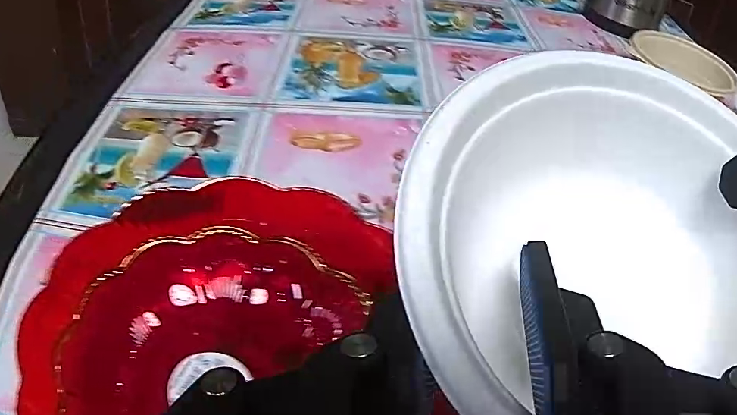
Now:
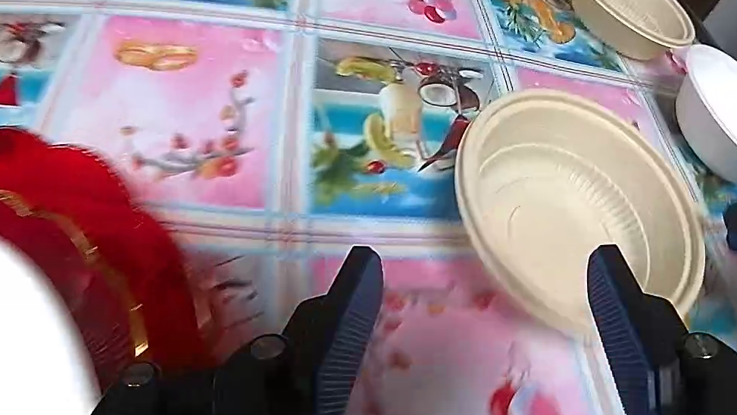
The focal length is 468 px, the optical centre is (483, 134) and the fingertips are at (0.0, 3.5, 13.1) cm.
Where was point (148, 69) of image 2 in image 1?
[322, 150]
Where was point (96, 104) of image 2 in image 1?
[283, 176]
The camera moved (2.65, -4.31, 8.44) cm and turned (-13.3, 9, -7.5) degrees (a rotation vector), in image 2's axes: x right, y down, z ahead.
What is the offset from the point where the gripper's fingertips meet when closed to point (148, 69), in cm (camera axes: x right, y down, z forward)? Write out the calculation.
In image 1: (322, 150)
Lens distortion: too large to triangulate
Depth by eye ≈ 21.5 cm
Right of the camera ≈ -19.1 cm
Down from the camera ≈ -3.7 cm
Offset = (right, down, depth) − fingertips = (-19.1, -3.7, 21.5) − (0.0, 3.5, 13.1) = (-19.1, -7.2, 8.4) cm
Is that point where the fingertips would close? no
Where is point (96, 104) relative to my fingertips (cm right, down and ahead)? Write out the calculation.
In image 1: (283, 176)
Lens distortion: too large to triangulate
Depth by eye ≈ 18.6 cm
Right of the camera ≈ -20.7 cm
Down from the camera ≈ -1.6 cm
Offset = (right, down, depth) − fingertips = (-20.7, -1.6, 18.6) − (0.0, 3.5, 13.1) = (-20.7, -5.1, 5.5) cm
Is that point where the fingertips would close? no
